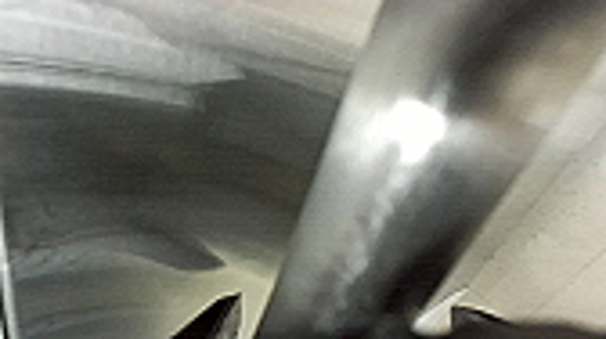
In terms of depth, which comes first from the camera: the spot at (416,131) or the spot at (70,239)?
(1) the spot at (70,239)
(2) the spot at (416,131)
(2)
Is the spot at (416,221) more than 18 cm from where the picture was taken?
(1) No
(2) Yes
(1)
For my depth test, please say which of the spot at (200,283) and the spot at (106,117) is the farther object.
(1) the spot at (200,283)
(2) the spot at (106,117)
(1)
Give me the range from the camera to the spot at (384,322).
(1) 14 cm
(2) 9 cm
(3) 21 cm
(2)
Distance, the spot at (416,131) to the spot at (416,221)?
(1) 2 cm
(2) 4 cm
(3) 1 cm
(1)
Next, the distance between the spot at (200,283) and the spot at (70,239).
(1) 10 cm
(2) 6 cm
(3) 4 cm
(1)
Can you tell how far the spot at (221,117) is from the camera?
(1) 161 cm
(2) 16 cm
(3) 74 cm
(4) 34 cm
(2)
